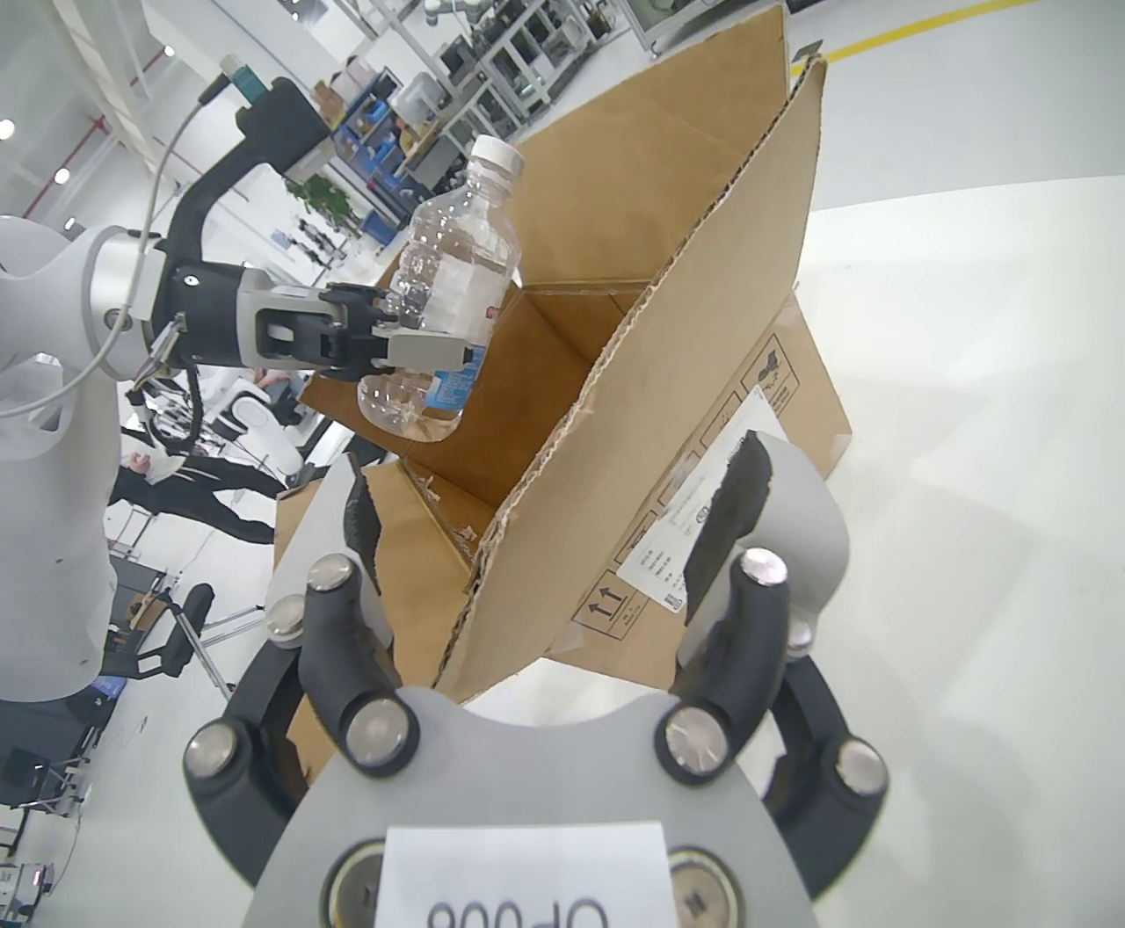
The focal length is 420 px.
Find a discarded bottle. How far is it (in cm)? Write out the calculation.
Location: (459, 259)
Edge pixels: (399, 435), (499, 140)
Size in the image = √((499 - 399)² + (435 - 140)²) = 311 px
Real size ≈ 18.1 cm
Depth = focal length × real size / size in the image = 420 × 18.1 / 311 = 24.4 cm
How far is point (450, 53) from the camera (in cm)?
413.5
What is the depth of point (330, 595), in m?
0.07
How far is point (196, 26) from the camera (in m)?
3.91
